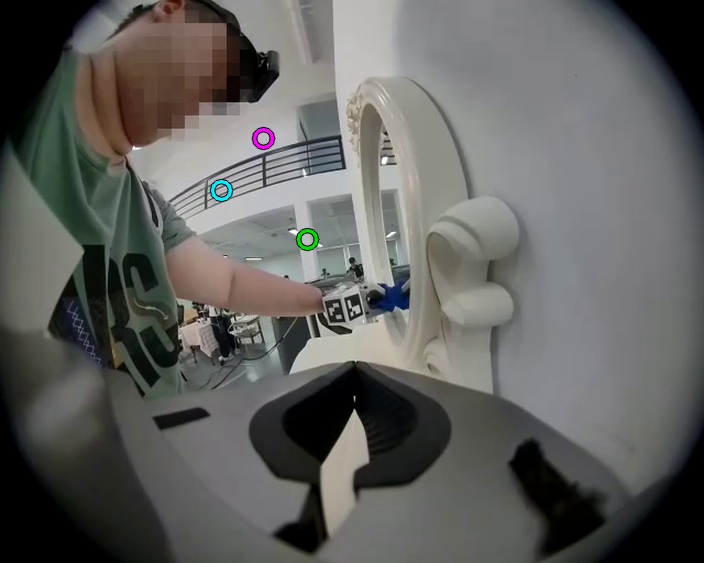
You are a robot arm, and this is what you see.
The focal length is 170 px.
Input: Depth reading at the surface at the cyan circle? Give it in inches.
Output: Roughly 99.1 inches from the viewpoint.
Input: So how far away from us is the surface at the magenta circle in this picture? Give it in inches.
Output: 93.0 inches.
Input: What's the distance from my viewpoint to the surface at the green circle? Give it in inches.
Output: It's about 99.2 inches away.
